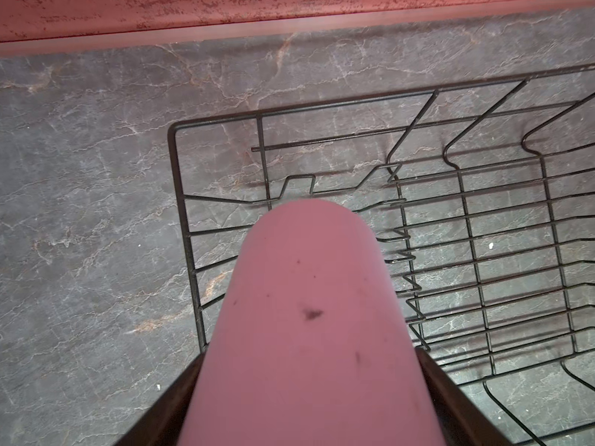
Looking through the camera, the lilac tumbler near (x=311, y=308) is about 7.0 centimeters away.
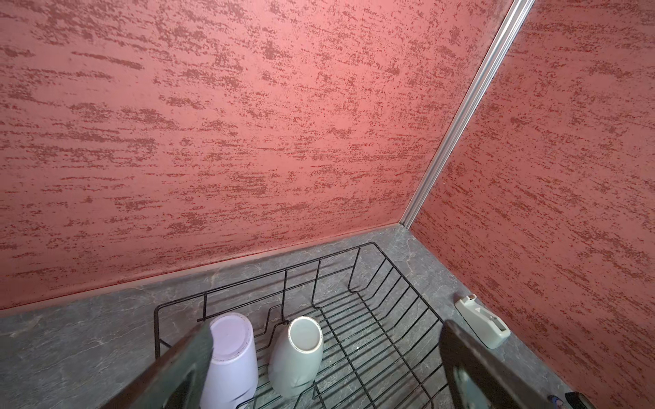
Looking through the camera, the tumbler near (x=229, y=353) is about 27.2 centimeters away.
